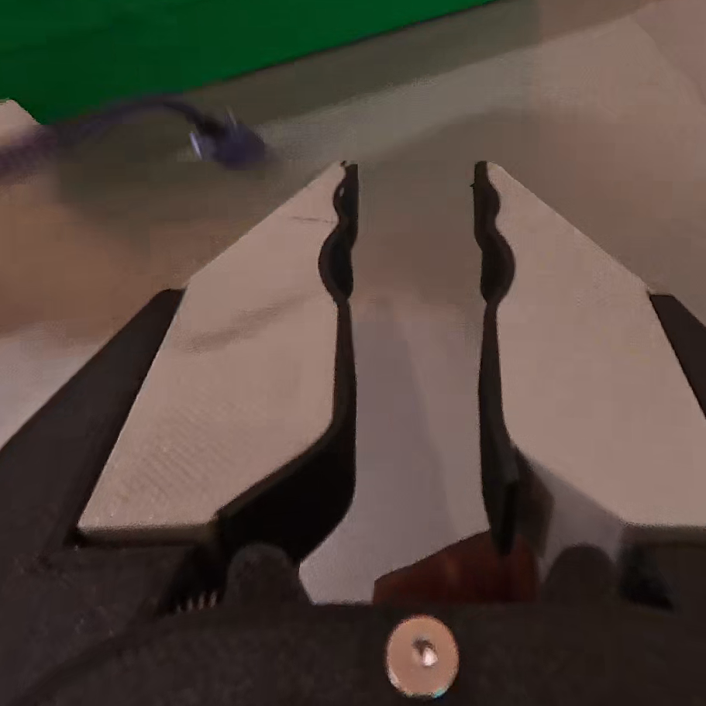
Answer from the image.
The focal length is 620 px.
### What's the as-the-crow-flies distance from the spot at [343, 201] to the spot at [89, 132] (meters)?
About 0.242 meters

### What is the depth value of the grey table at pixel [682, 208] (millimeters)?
About 228 millimeters

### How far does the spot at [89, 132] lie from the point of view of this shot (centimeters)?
About 30.6 centimeters

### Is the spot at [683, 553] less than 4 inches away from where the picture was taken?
Yes

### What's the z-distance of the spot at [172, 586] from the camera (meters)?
About 0.066 meters

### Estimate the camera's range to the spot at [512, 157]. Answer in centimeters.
About 25.4 centimeters

